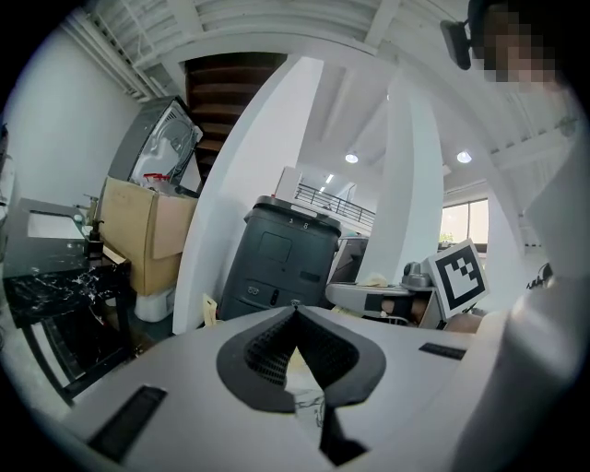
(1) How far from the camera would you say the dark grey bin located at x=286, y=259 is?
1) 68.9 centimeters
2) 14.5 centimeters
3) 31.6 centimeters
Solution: 1)
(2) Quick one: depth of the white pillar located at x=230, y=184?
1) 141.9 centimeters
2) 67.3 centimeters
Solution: 2)
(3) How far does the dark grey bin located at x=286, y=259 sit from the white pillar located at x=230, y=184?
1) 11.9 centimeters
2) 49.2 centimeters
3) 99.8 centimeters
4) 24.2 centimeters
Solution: 2)
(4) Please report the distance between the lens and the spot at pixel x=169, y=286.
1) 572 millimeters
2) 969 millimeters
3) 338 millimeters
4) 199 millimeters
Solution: 1)
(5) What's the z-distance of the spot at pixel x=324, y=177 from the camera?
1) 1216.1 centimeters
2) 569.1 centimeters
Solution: 2)
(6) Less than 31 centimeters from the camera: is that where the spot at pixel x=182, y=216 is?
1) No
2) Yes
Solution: 1)
